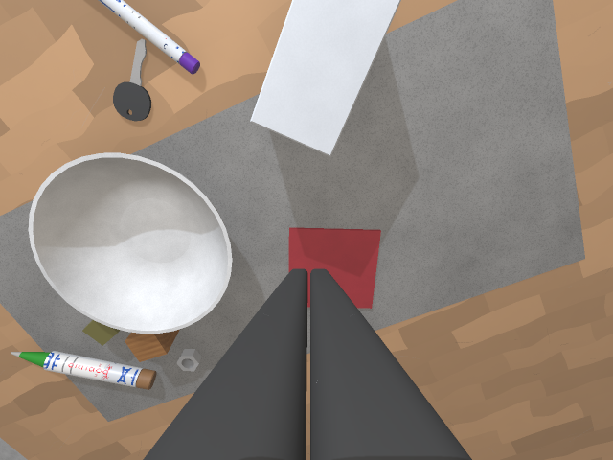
How close are the fingertips to the nut, distance-wise? Roughly is fine.
The straight-line distance between the gripper tips and the nut is 288 millimetres.
Is the bowl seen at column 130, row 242 further left than the gripper is? Yes or no?
Yes.
Does the direction the gripper faces take it within 50 millimetres of the box seen at column 321, row 68? Yes or no?
No.
Measured only along the gripper's pointing direction, how far away from the fingertips is the block seen at column 150, row 344? Roughly is fine.
Moving straight along its axis, the tool tip reaches the level of the block seen at column 150, row 344 after 143 millimetres.
To aim at the pen seen at column 152, row 34, where should the TCP go, across and up or down? Roughly is fine.
Pointing the fingers straight at the pen seen at column 152, row 34 calls for a shift of 106 millimetres left and 97 millimetres up.
Move the end effector until it points at the key — how far in each direction, sideways and vertical? Roughly is fine.
Relative to where the gripper currently aims, the key lies 129 millimetres left and 62 millimetres up.
How far to go forward till I'm level with the key? Roughly is fine.
To be level with the key, the gripper must still advance 171 millimetres.
What depth does the camera see the bowl at? Roughly is fine.
The distance from the camera to the bowl is 288 millimetres.
